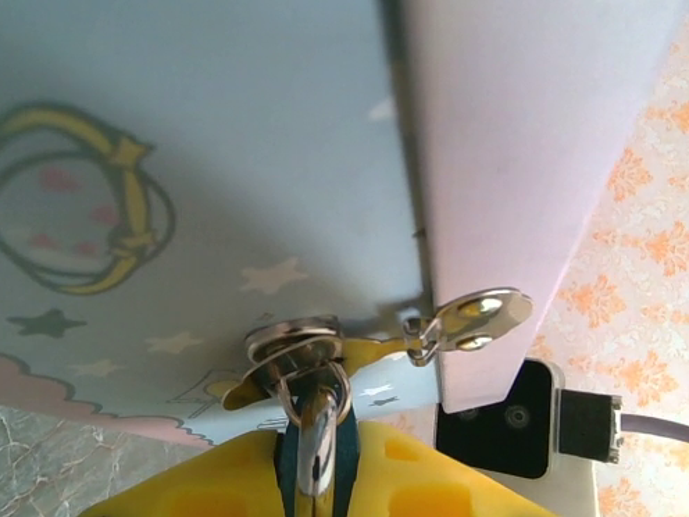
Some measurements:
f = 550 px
Query: Please tell me the depth of the spot at (454, 266) as seen from the camera. [cm]
Result: about 6.3 cm
Query: What's the depth to the spot at (570, 332), in cm?
Result: about 63.4 cm
Query: Depth of the spot at (521, 370) from the viewer, in cm?
Result: about 20.2 cm
Query: Depth of the spot at (360, 338) from the viewer, in cm?
Result: about 7.3 cm
Query: For this image, determine the depth of the spot at (386, 448). [cm]
Result: about 8.4 cm
Query: What's the depth to the spot at (284, 446), in cm?
Result: about 7.6 cm
Query: From where this photo was taken, how far away is the spot at (627, 381), in cm?
Result: about 61.6 cm
